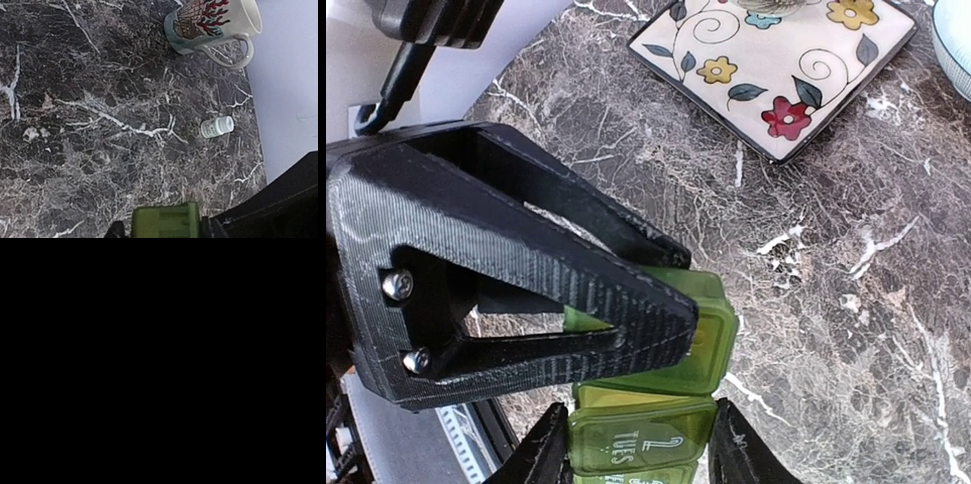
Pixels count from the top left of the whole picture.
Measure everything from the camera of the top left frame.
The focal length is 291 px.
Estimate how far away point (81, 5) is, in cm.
33.1
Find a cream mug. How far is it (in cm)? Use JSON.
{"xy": [217, 20], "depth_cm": 40.6}
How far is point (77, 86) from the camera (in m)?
0.296
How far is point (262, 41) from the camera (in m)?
0.822
